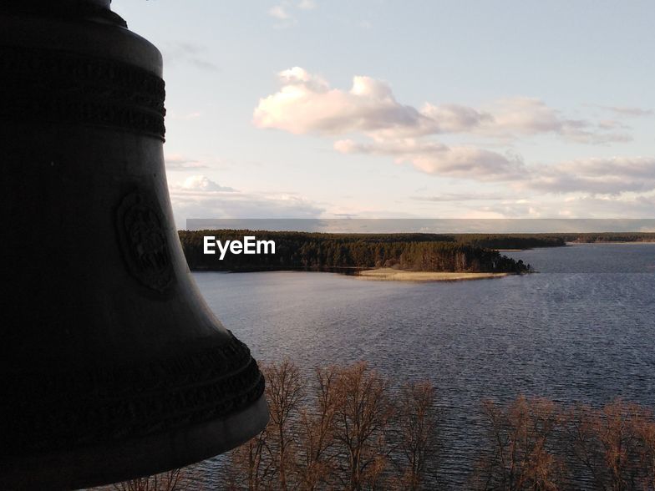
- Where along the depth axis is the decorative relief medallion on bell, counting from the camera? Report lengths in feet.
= 6.5
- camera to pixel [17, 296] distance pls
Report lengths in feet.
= 6.5
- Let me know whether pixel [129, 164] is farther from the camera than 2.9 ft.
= yes
